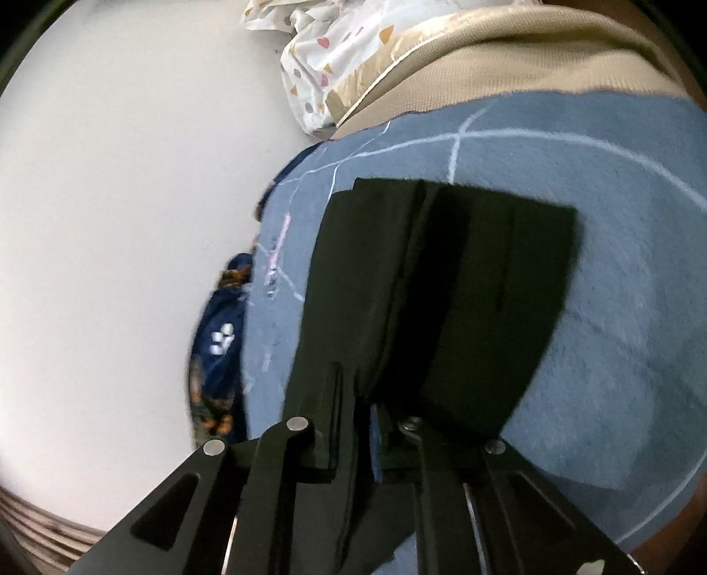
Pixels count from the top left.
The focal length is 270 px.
Quick one: depth of the point at (492,345)? I need it in millimeters. Just the number. 72
Say the depth of the point at (508,381). I need it in millimeters. Just the number. 68
Depth of the point at (262,341) from the viewer? I need it in millimeters. Just the number. 383
between the point at (543,482) and the point at (422,87) which is further from camera point at (422,87)
Given 200mm, is the point at (448,201) nearer the camera than that? Yes or no? yes
